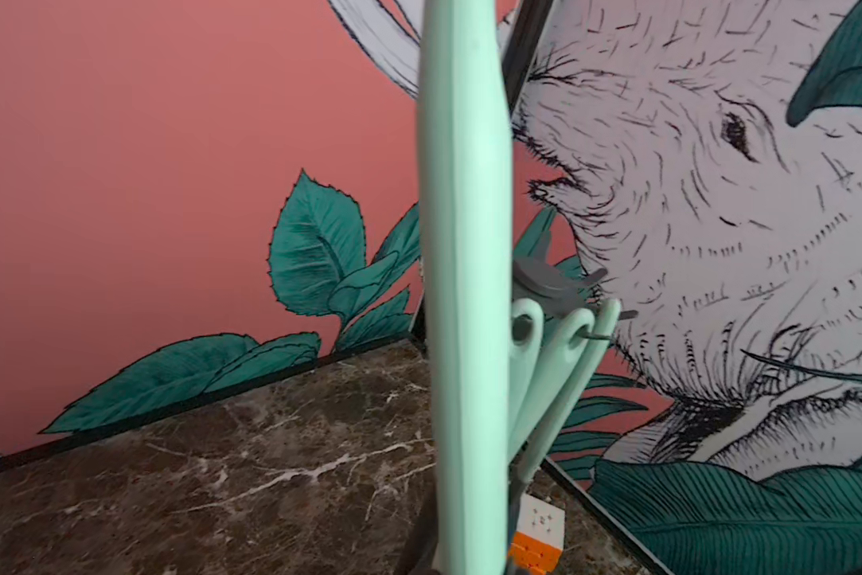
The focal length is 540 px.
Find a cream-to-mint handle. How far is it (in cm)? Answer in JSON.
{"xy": [459, 113], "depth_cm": 6.4}
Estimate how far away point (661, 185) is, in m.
0.69
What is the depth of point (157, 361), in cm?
61.8
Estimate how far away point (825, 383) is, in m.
0.60
